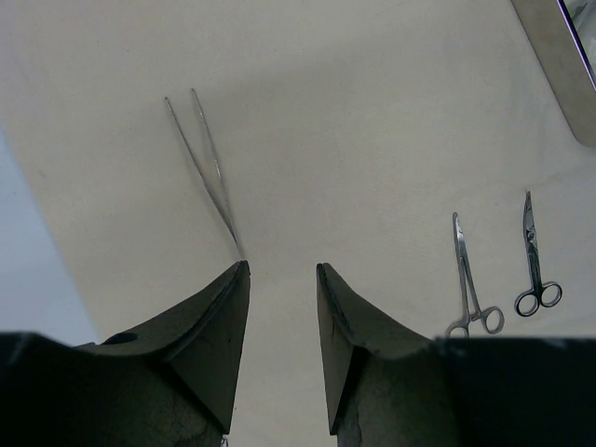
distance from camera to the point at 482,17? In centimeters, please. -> 28.9 cm
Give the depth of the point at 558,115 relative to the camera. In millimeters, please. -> 323 mm
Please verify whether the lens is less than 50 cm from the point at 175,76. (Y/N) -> Y
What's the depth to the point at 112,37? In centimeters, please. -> 24.8 cm
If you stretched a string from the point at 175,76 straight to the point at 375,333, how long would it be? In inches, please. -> 9.8 in
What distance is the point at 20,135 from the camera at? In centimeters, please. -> 25.4 cm
